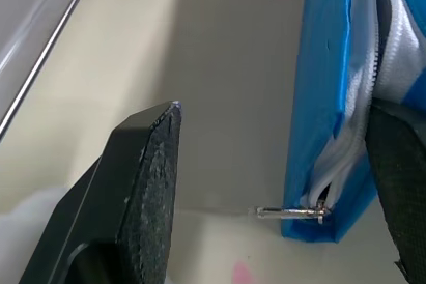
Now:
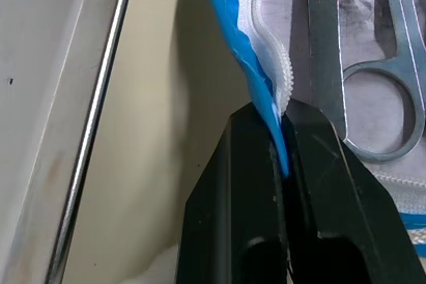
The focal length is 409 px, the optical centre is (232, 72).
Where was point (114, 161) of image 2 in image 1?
[24, 139]
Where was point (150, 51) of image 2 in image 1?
[69, 72]
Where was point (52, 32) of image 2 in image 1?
out of view
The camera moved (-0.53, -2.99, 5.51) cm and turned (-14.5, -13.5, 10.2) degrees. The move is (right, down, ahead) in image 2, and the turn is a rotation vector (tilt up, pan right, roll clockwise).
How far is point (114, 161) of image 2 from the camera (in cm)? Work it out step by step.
In image 1: (24, 139)
Lens distortion: small
Corrected for the turn = (24, 139) rotated by (14.5, 13.5, -10.2) degrees = (141, 58)
Disparity in y = 58 - 161 = -103 px
Pixels from centre = 58 - 72 = -14 px
Depth = (focal length * move down - pixels from centre * move ahead) / disparity = (409 * (-2.99) - (-14) * 5.51) / (-103) = (-1222.91 - (-77.14)) / (-103) = -1145.77 / (-103) = 11.1 cm
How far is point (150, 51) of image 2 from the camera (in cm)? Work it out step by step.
In image 1: (69, 72)
Lens distortion: small
Corrected for the turn = (69, 72) rotated by (14.5, 13.5, -10.2) degrees = (164, -10)
Disparity in y = -10 - 51 = -61 px
Pixels from centre = -10 - 72 = -82 px
Depth = (focal length * move down - pixels from centre * move ahead) / disparity = (409 * (-2.99) - (-82) * 5.51) / (-61) = (-1222.91 - (-451.82)) / (-61) = -771.09 / (-61) = 12.6 cm
